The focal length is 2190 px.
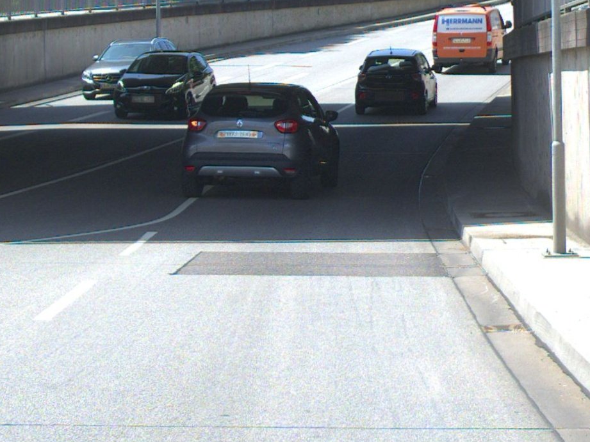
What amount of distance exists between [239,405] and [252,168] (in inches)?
696

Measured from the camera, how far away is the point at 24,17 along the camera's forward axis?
194 ft

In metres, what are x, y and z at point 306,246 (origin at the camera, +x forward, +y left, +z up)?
(22.76, -0.12, -0.26)

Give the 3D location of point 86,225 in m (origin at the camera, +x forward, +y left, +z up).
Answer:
(25.26, 2.39, -0.05)

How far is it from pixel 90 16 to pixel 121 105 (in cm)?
1076

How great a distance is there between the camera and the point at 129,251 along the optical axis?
2201 cm

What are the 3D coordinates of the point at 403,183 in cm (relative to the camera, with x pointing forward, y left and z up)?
(3264, -161, 55)

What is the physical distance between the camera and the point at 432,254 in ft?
71.2

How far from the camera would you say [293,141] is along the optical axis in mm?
29167

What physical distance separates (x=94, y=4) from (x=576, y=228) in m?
43.1

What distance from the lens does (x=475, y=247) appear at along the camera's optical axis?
2257 centimetres

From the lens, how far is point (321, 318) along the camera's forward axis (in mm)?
16082

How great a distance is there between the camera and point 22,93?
188ft

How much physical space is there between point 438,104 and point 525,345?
36.3 meters

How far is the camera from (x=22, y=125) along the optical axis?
47379 mm

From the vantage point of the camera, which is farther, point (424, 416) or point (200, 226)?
point (200, 226)

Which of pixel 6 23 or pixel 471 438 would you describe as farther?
pixel 6 23

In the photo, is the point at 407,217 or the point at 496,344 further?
the point at 407,217

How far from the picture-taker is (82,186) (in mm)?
32284

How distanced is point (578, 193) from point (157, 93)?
26.7 metres

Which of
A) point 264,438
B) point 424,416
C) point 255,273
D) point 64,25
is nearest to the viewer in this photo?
point 264,438

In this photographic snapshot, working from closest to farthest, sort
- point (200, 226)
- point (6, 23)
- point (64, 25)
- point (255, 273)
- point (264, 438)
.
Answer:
point (264, 438), point (255, 273), point (200, 226), point (6, 23), point (64, 25)

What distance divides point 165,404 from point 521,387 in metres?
2.05
